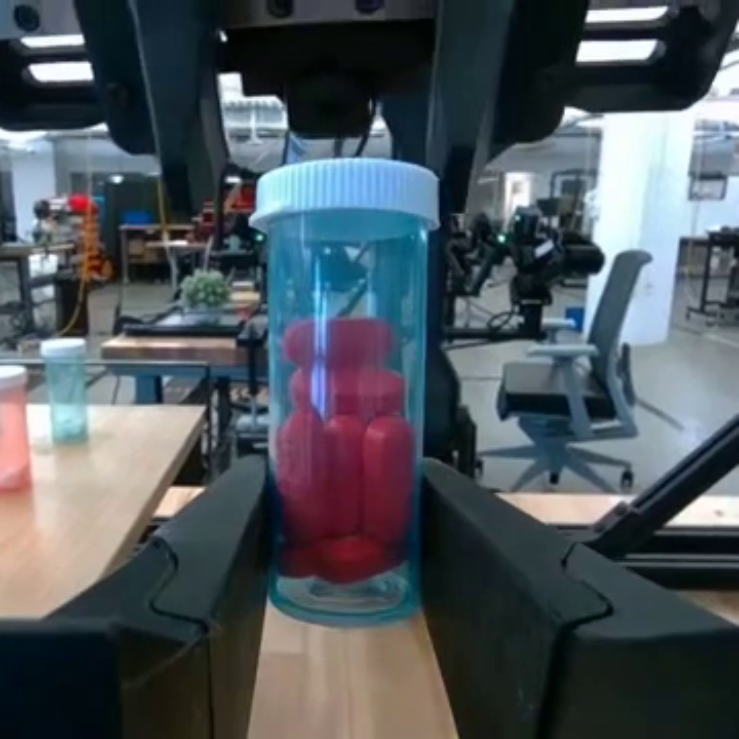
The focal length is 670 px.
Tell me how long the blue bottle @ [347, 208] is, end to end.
0.065 metres.
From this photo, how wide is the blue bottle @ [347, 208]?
0.022 metres.
